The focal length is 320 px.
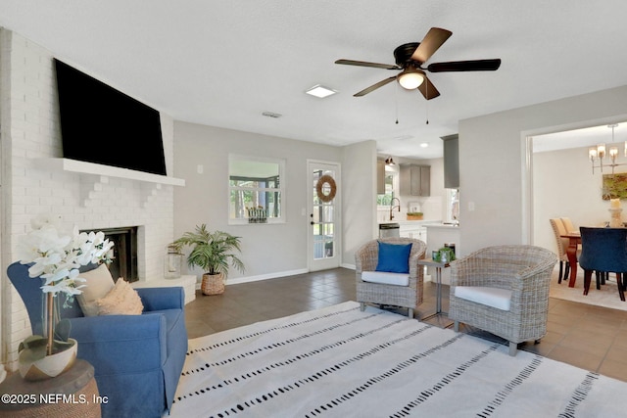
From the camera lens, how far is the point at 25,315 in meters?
2.50

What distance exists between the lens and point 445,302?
403 cm

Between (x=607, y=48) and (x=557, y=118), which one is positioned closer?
(x=607, y=48)

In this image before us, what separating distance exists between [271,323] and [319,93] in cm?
255

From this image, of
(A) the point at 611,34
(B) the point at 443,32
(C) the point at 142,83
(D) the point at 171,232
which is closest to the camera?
(B) the point at 443,32

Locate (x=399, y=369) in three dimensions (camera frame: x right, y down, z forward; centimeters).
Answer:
(64, 120, 238)

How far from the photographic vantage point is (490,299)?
2768 mm

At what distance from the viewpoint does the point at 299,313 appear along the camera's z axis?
3.64 metres

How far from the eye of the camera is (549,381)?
2217mm

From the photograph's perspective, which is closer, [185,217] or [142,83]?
[142,83]

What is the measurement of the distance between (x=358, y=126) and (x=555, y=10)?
3.06 metres

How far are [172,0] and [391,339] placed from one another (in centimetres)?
312

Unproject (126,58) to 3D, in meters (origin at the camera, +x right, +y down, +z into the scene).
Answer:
(-1.64, -1.32, 2.79)

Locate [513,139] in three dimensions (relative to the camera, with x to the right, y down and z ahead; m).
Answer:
(2.61, -0.91, 4.16)

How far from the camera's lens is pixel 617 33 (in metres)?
2.40

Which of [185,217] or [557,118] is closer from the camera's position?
[557,118]

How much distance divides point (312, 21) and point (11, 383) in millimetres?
2544

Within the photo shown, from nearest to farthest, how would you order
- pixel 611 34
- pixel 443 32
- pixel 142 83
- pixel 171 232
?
pixel 443 32 → pixel 611 34 → pixel 142 83 → pixel 171 232

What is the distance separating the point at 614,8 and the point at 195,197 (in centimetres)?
477

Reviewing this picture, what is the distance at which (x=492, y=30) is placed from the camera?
92.4 inches

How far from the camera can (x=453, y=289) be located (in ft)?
10.2

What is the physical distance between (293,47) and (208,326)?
277cm

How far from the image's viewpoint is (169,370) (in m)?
1.93
